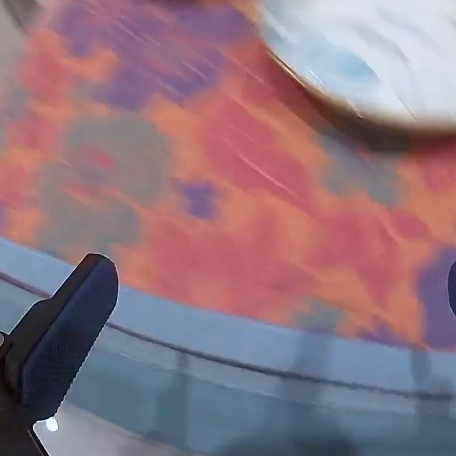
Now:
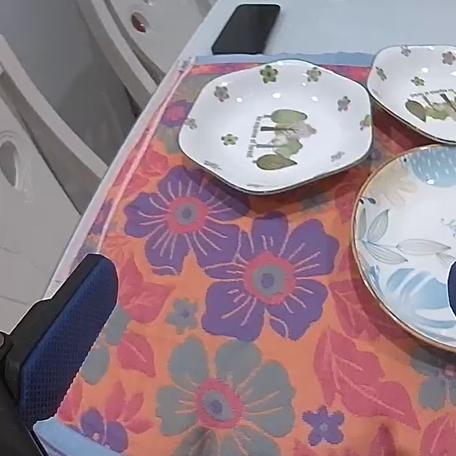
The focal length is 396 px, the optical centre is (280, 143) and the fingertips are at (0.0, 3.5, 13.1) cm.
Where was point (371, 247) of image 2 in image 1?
[286, 22]
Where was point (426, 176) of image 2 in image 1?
out of view
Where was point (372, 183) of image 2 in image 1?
out of view
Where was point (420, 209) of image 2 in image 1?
out of view
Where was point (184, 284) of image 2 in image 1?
[91, 65]
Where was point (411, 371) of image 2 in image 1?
[316, 148]
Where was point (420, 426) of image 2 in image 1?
[321, 216]
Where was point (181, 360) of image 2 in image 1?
[74, 134]
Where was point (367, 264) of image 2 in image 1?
[278, 37]
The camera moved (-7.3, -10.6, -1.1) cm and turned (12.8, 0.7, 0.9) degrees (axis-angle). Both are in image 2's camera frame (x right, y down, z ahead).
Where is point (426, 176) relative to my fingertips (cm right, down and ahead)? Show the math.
Same point in image 1: out of view, so can't triangulate
Estimated depth ≈ 34.9 cm
Right of the camera ≈ 13.5 cm
Down from the camera ≈ 3.0 cm
From the fingertips = (right, down, depth) - fingertips = (13.5, 3.0, 34.9) - (0.0, 3.5, 13.1) = (13.5, -0.5, 21.8) cm
If I closed now, would that point be between the fingertips? no
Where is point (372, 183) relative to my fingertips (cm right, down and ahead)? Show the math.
Same point in image 1: out of view, so can't triangulate
Estimated depth ≈ 32.5 cm
Right of the camera ≈ 7.7 cm
Down from the camera ≈ 3.3 cm
From the fingertips = (right, down, depth) - fingertips = (7.7, 3.3, 32.5) - (0.0, 3.5, 13.1) = (7.7, -0.2, 19.4) cm
If I closed now, would that point be between the fingertips? no
